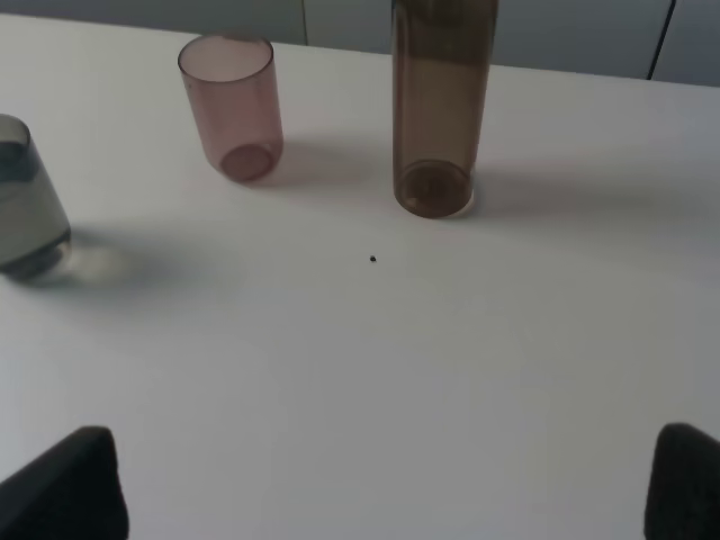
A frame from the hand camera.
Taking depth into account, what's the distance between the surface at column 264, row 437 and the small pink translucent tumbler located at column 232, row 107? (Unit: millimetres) 225 mm
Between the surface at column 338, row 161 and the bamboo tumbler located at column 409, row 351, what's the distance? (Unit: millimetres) not in this picture
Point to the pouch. not found
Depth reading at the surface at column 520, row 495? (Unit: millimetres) 352 mm
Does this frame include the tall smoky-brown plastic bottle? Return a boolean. true
